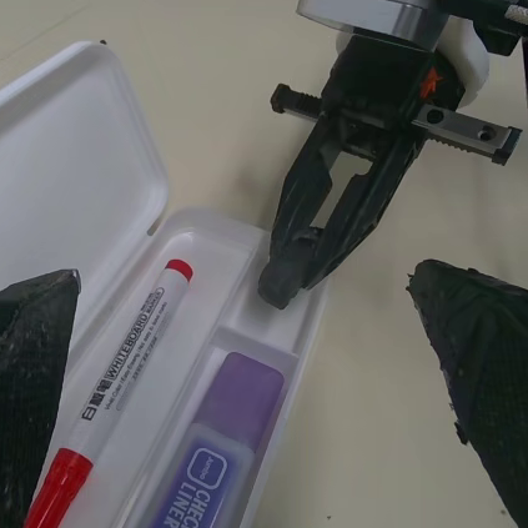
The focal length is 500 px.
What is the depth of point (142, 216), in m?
0.24
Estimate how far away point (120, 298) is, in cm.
22.8
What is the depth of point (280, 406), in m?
0.20
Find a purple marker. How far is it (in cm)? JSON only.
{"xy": [196, 503], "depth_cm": 16.5}
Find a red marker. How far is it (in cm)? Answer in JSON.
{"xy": [74, 462], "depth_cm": 17.0}
